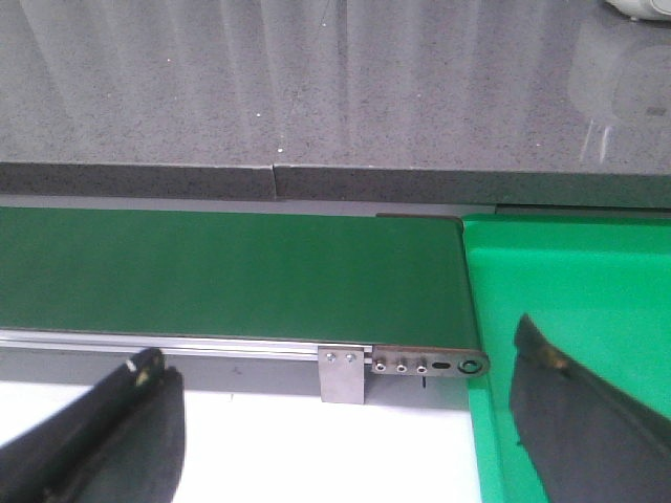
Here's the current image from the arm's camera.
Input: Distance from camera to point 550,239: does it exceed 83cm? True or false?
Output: false
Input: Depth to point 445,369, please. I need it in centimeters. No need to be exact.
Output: 36
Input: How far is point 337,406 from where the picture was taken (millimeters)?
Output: 407
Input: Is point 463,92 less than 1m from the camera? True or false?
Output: true
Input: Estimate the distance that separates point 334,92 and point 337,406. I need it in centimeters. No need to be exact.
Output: 38
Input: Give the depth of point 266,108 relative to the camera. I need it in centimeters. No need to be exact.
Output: 60
